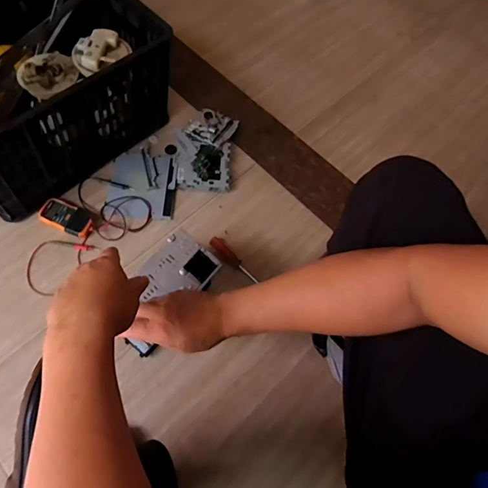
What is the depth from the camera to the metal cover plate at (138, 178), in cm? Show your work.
Opposite edges: (141, 148), (140, 219)
Physical size parallel to the image plane ≈ 17.3 cm
Size in the image = √((141 - 140)² + (219 - 148)²) = 71 px
Focal length ≈ 400 px
Distance from the camera = focal length × physical size / size in the image = 400 × 17.3 / 71 = 97.5 cm
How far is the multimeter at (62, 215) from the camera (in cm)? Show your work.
Opposite edges: (42, 206), (92, 228)
Physical size parallel to the image plane ≈ 12.5 cm
Size in the image = √((92 - 42)² + (228 - 206)²) = 55 px
Distance from the camera = focal length × physical size / size in the image = 400 × 12.5 / 55 = 90.9 cm
